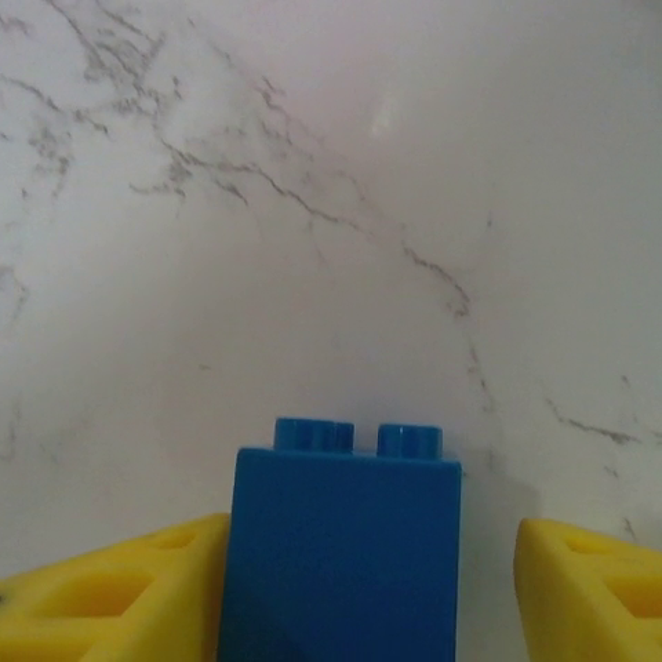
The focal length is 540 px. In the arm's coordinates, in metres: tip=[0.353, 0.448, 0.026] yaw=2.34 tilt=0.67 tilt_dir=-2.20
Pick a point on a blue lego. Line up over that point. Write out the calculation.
Blue lego: pixel (339, 553)
Spot straight below the gripper: (381, 544)
Offset right in the image: about -0.002 m
Offset up in the image: about 0.002 m
Image right, in the arm's axes = (cos(yaw), sin(yaw)) = (cos(2.34), sin(2.34)) = (-0.696, 0.718)
Image up, in the arm's axes = (-sin(yaw), cos(yaw)) = (-0.718, -0.696)
Move = offset right * image right + offset up * image up = -0.002 * (-0.696, 0.718) + 0.002 * (-0.718, -0.696) = (0.000, -0.003) m
New position = tip + move = (0.353, 0.448) + (0.000, -0.003) = (0.353, 0.445) m
Distance to move = sqrt(0.000^2 + (-0.003)^2) = 0.003 m
Lined up already (within 0.02 m)? 0.003 < 0.02, so yes
